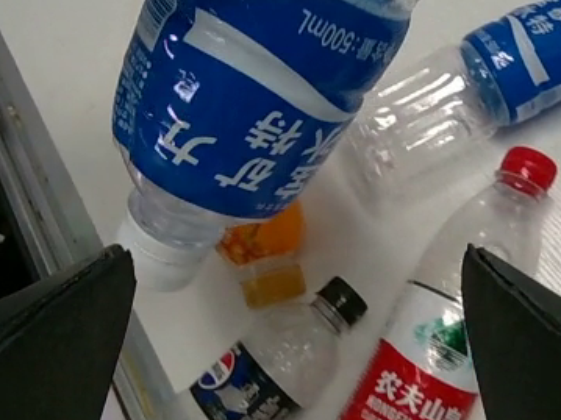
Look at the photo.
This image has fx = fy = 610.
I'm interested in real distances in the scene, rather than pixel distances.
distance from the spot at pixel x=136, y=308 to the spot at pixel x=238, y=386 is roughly 136 millimeters
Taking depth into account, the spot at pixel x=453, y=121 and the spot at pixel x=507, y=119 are 46 millimeters apart.
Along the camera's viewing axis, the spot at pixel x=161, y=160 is 164 millimeters out.
